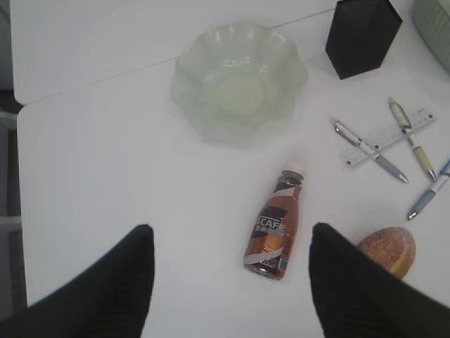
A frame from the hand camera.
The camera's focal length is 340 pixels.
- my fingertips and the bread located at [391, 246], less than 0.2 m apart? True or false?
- false
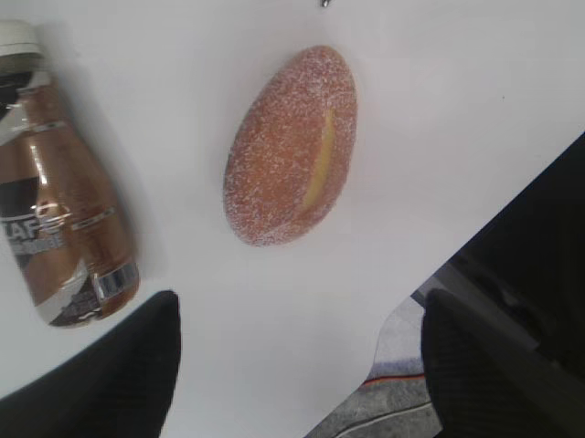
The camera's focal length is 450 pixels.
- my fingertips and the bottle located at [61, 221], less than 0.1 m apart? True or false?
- false
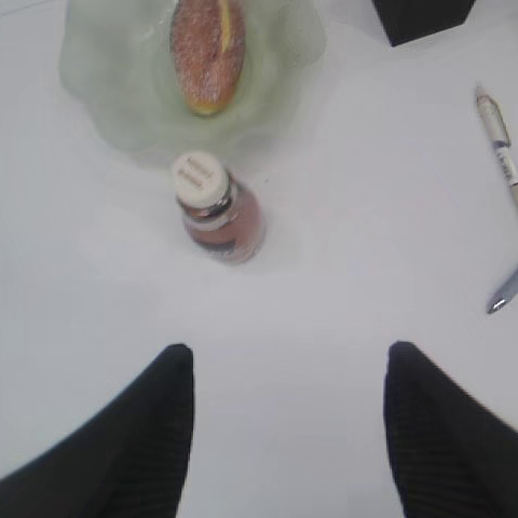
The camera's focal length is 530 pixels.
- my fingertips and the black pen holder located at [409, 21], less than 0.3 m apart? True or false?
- false
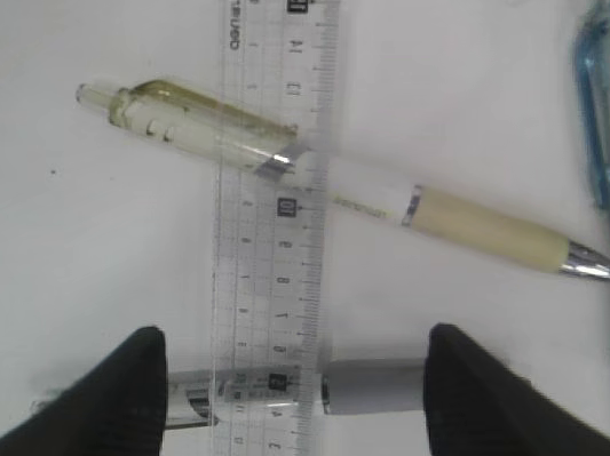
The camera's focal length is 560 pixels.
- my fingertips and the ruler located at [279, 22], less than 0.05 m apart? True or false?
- false
